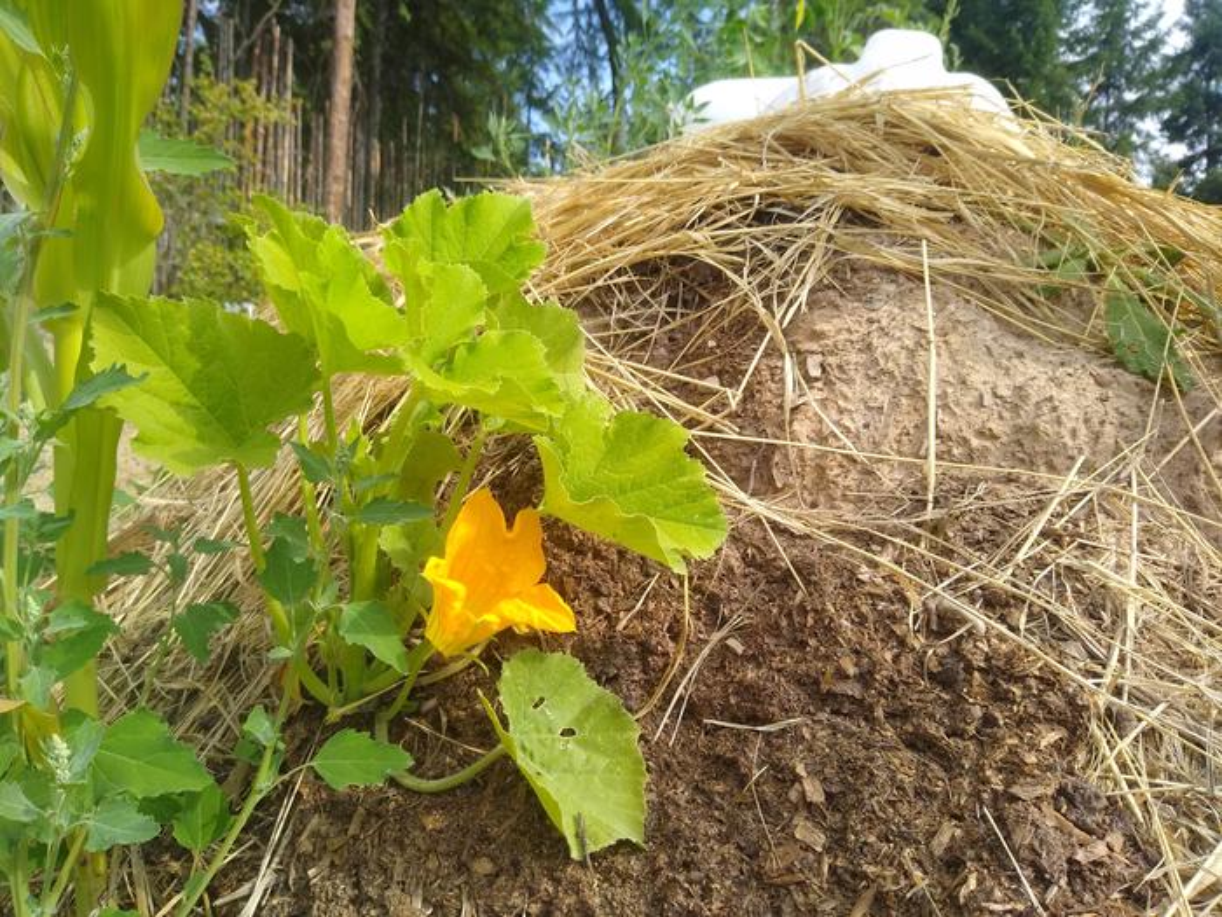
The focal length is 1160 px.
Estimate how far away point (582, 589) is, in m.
0.89
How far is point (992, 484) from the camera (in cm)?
94.2
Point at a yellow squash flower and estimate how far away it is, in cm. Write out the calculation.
Location: (491, 579)
Endpoints: (468, 648), (500, 507)
Apparent span = sqrt((500 - 468)**2 + (648 - 507)**2) = 145 px
True span ~ 9.7 cm
Distance = focal length * true span / apparent span = 1160 * 9.7 / 145 = 77.6 cm
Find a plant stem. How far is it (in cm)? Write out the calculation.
Location: (260, 558)
Endpoints: (236, 463), (285, 645)
Apparent span = sqrt((285 - 236)**2 + (645 - 463)**2) = 188 px
True span ~ 12.5 cm
Distance = focal length * true span / apparent span = 1160 * 12.5 / 188 = 77.1 cm
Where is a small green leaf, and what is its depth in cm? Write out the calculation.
Location: (201, 379)
Endpoints: (93, 336), (297, 413)
Apparent span = sqrt((297 - 93)**2 + (413 - 336)**2) = 218 px
True span ~ 14.0 cm
Distance = focal length * true span / apparent span = 1160 * 14.0 / 218 = 74.5 cm
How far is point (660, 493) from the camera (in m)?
0.80
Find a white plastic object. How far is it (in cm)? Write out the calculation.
Location: (863, 74)
Endpoints: (688, 102), (992, 84)
Apparent span = sqrt((992 - 688)**2 + (102 - 84)**2) = 305 px
True span ~ 44.9 cm
Distance = focal length * true span / apparent span = 1160 * 44.9 / 305 = 170.8 cm
